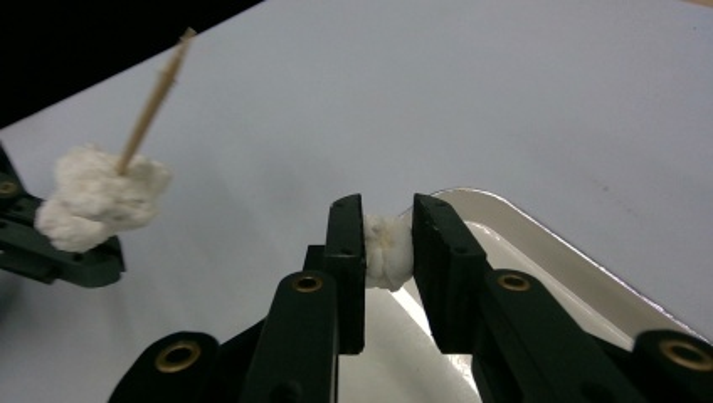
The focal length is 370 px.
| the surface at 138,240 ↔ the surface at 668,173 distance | 294 millimeters. |
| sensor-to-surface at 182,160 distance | 261 millimeters. |
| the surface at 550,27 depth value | 266 millimeters. |
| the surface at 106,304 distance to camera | 201 millimeters. |
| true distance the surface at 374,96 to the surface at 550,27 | 141 millimeters. |
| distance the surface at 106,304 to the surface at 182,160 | 107 millimeters. |
